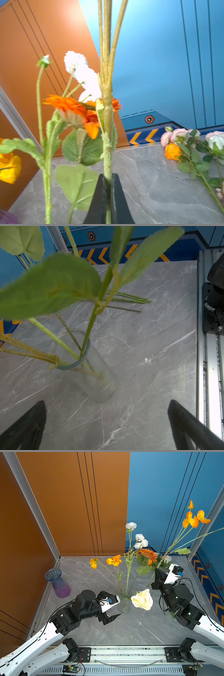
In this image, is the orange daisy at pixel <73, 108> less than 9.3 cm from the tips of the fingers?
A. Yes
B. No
A.
